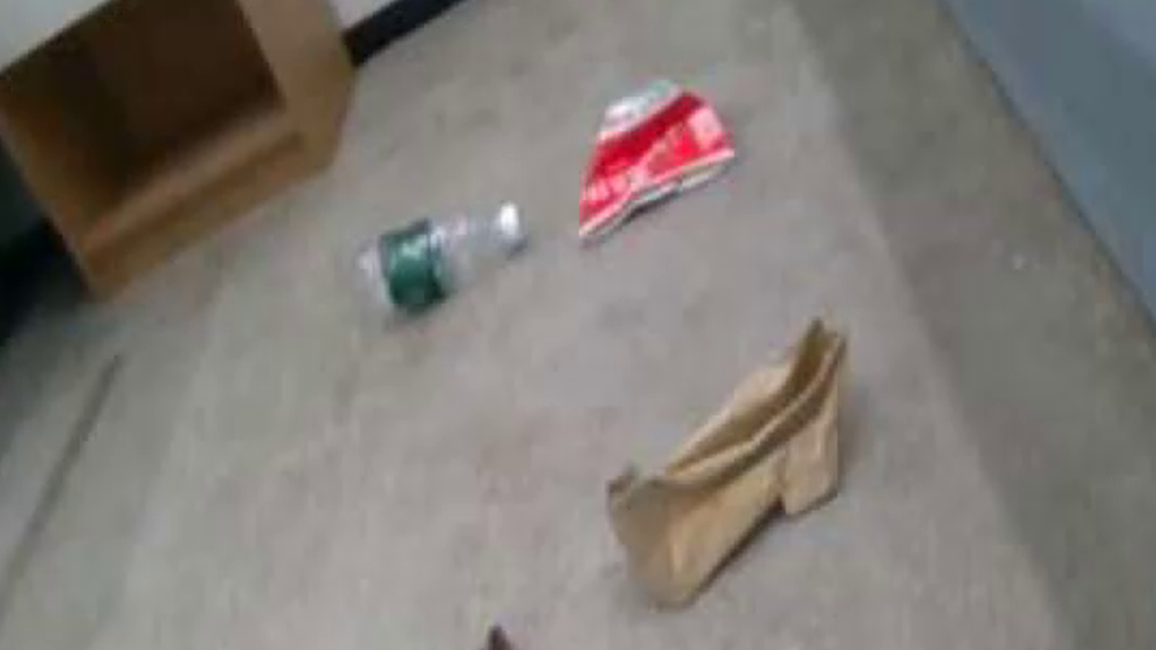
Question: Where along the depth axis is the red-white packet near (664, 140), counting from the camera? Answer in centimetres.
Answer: About 105.4 cm

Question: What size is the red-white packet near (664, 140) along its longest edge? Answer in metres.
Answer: About 0.141 m

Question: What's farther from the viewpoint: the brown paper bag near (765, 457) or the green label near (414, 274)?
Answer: The green label

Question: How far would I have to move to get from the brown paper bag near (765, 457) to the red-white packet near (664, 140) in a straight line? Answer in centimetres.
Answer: About 44.2 cm

